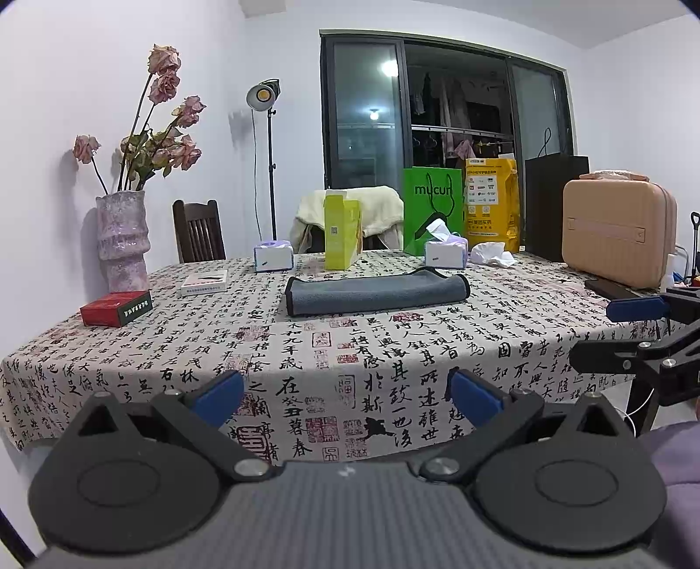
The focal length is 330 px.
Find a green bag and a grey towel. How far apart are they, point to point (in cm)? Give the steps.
Green bag: pixel (433, 192), depth ≈ 94.5 cm
Grey towel: pixel (424, 287), depth ≈ 51.3 cm
Gap across the image ≈ 32.6 cm
Depth gap = 94.5 - 51.3 = 43.2 cm
Distance = sqrt(gap across the image^2 + depth gap^2) = sqrt(32.6^2 + 43.2^2) = 54.1 cm
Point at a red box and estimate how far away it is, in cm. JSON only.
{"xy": [115, 309], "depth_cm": 44.0}
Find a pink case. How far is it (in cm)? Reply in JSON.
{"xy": [618, 236], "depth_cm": 53.7}
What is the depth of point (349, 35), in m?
2.040
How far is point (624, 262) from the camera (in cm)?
52.9
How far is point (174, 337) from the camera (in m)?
0.412
